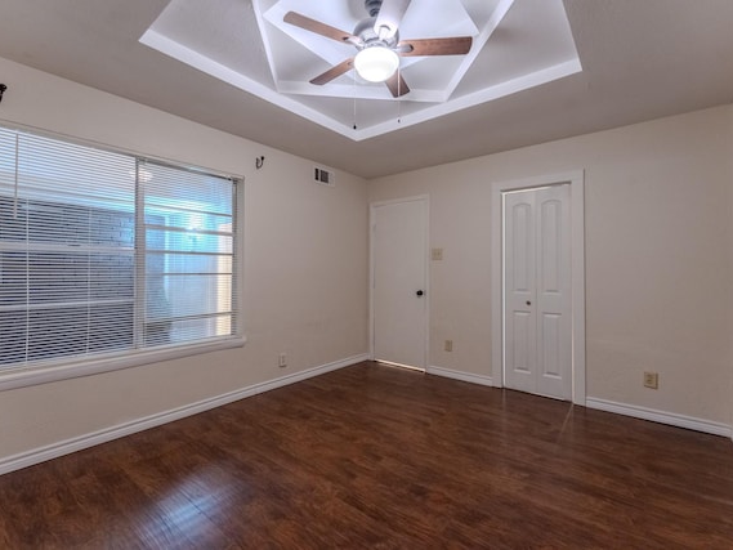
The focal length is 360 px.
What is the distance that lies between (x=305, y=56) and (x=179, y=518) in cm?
281

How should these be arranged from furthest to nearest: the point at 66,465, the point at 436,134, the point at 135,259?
the point at 436,134, the point at 135,259, the point at 66,465

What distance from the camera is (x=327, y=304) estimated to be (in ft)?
14.1

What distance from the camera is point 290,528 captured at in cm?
168

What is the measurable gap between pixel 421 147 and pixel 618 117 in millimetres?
1641

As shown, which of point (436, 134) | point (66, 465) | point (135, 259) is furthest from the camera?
point (436, 134)

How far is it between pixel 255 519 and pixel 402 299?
10.2 ft

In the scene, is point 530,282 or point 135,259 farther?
point 530,282

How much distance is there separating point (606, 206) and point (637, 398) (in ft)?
5.38

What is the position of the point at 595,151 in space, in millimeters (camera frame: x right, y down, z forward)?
(2036, -1099, 3176)

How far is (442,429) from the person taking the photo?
2734 mm

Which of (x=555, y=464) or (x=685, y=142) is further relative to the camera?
(x=685, y=142)

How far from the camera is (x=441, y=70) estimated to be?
2589mm

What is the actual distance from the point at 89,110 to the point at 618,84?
11.7 ft

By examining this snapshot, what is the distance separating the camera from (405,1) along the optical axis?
1717mm

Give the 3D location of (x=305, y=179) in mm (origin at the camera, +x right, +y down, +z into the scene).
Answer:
(-683, -1073, 4014)

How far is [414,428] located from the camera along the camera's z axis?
9.05ft

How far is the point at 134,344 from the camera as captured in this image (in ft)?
9.04

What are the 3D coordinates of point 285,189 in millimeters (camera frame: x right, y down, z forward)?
(-865, -905, 3795)

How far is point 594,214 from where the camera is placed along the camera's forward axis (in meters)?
3.19

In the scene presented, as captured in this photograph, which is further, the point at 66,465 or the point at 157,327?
the point at 157,327

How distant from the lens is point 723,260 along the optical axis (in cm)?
265

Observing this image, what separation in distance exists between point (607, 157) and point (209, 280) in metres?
3.69
